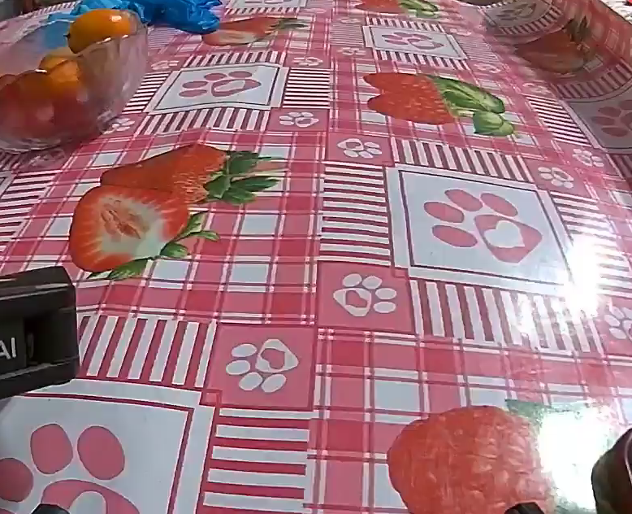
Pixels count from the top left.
camera range gap the spot at 523,184 over the spot at 478,311 - 6.2 cm.
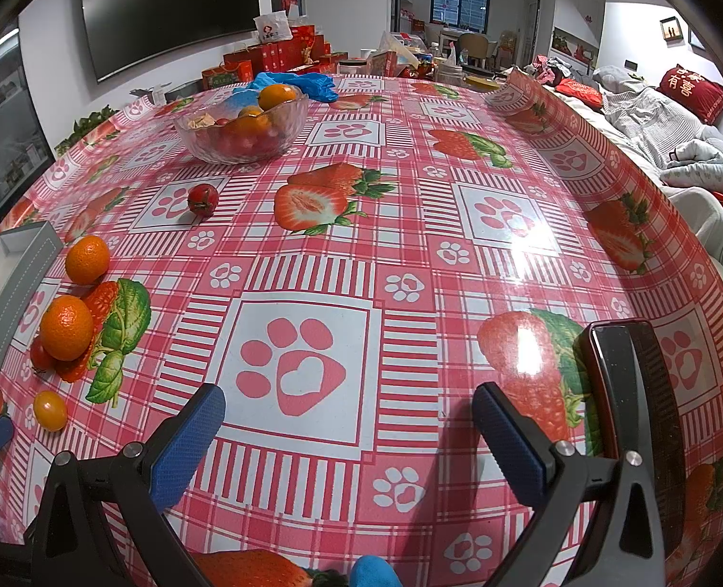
camera range gap the spot at 168,90 over the spot at 205,237 - 117.1 cm.
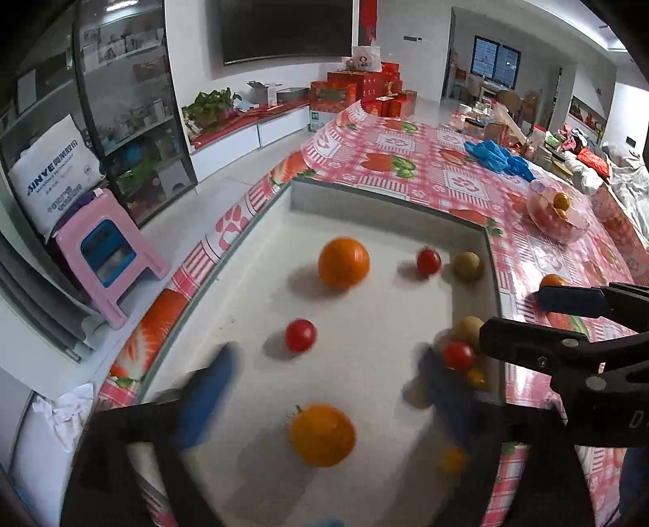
camera range gap the spot at 443,107 over the spot at 260,111 - 186.8 cm.
